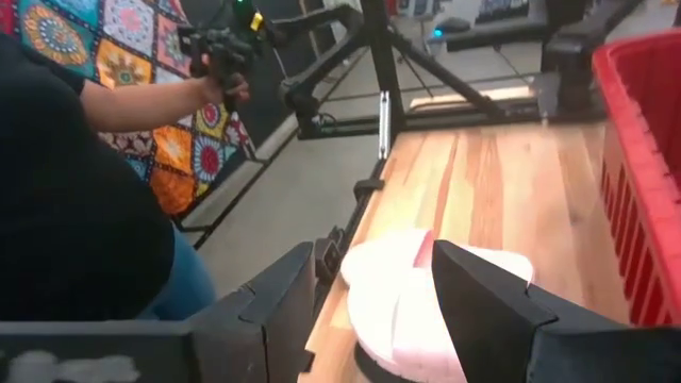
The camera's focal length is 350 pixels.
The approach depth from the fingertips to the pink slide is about 0.184 m.
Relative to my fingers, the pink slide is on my right.
